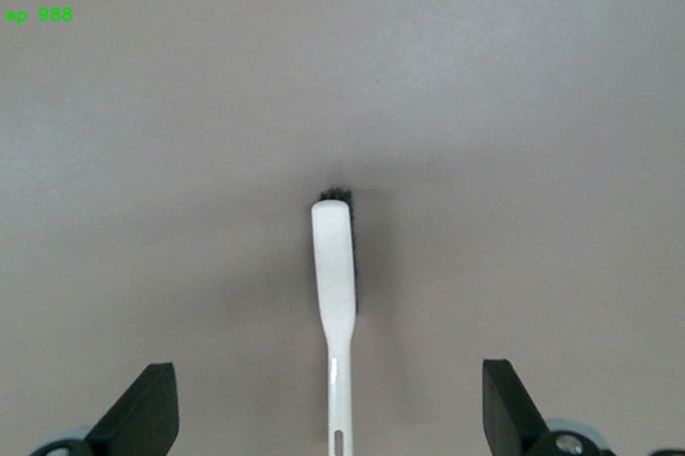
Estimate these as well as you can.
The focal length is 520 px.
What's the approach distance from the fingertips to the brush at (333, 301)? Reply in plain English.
Along the tool axis, the brush at (333, 301) sits beyond the tool tip by 360 mm.
